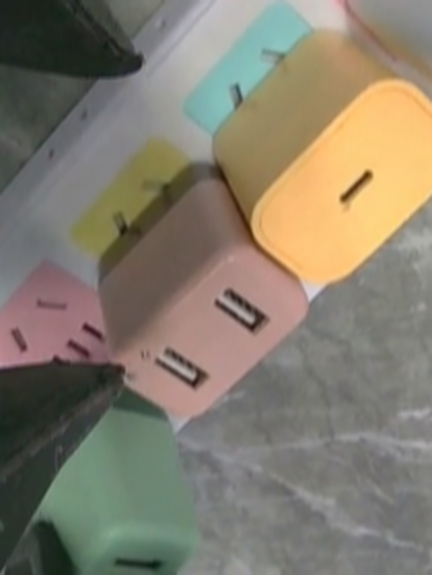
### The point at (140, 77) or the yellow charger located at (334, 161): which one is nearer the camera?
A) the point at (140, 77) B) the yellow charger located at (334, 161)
B)

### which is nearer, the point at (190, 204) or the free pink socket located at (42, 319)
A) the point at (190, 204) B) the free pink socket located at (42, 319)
A)

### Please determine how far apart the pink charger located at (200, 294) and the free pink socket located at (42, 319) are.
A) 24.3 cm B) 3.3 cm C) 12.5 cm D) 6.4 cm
D)

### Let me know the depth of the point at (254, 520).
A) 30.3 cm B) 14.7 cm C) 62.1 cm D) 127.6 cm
A)

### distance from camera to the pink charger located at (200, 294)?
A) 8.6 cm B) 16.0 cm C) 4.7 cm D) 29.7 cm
B)

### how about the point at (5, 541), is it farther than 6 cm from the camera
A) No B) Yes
B)

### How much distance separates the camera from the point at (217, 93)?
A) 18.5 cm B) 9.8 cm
A)

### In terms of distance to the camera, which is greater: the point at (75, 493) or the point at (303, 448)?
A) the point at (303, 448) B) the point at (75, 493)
A)

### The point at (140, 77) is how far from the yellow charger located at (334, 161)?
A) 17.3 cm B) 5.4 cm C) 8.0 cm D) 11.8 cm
B)

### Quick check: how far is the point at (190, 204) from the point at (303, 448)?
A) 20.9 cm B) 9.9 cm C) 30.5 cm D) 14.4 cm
D)

